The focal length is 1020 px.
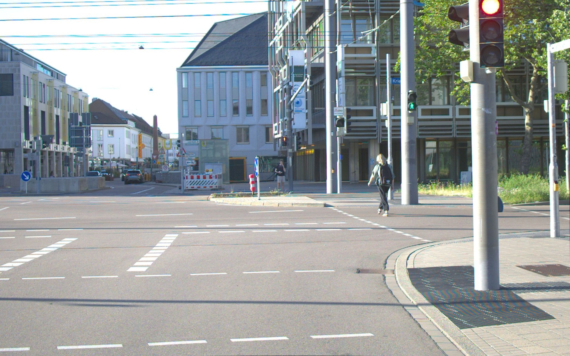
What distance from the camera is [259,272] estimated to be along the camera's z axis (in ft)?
44.5

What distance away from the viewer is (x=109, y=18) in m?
36.6

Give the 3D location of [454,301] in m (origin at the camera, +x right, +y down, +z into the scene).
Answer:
(1.81, 1.34, 10.78)

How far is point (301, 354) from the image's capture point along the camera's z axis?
7.94 m

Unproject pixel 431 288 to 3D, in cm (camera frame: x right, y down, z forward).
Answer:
(172, 131, 1174)

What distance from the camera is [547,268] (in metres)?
13.7

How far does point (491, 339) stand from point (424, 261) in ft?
20.8

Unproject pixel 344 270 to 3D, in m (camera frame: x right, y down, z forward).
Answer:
(0.83, 1.29, 13.74)

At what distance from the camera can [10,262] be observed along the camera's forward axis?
14905mm

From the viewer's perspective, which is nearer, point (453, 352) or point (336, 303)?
point (453, 352)

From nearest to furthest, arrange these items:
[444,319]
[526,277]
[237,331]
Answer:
[237,331], [444,319], [526,277]

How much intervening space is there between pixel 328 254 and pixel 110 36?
1981 cm

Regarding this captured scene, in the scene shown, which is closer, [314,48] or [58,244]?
[58,244]

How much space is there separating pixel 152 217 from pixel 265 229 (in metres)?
4.73

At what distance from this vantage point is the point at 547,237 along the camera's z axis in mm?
18877

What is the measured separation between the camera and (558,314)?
9599mm

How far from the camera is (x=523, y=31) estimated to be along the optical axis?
183ft

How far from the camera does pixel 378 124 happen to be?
66626mm

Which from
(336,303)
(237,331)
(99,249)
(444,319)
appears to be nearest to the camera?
(237,331)

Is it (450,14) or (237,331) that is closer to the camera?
(237,331)

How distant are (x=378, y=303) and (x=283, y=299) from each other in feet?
3.41

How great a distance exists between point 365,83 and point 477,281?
54981 mm

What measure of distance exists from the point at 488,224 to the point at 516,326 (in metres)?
13.8
